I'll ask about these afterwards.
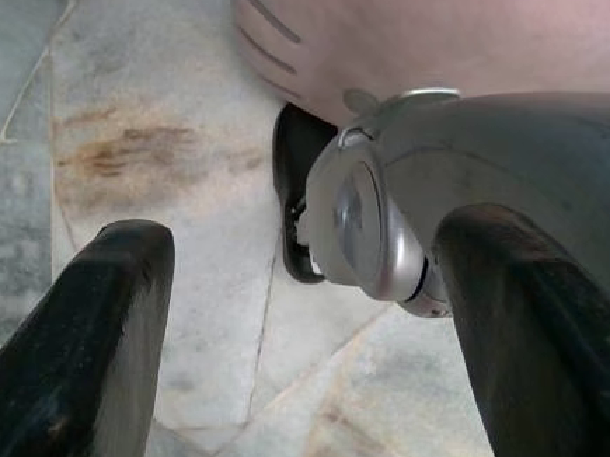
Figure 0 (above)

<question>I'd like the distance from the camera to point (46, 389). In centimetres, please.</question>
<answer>5.6</answer>
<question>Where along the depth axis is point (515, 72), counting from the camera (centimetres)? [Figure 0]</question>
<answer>36.8</answer>
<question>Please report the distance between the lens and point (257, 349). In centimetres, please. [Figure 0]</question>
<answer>61.2</answer>
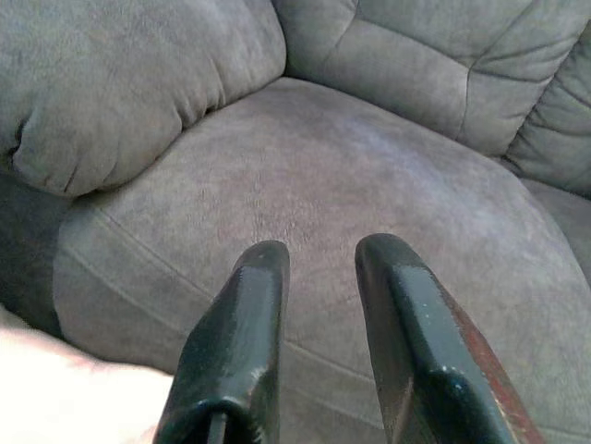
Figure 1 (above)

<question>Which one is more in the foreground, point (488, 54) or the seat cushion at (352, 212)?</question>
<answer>seat cushion at (352, 212)</answer>
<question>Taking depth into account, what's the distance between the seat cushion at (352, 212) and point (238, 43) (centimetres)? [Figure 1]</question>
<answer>28.1</answer>
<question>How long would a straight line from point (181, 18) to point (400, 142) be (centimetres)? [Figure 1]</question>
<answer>29.9</answer>
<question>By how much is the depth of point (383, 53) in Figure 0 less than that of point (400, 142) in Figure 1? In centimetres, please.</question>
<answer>10.5</answer>
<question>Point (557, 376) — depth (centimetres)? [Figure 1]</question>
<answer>31.0</answer>
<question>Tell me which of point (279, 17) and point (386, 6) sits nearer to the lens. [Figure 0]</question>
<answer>point (386, 6)</answer>
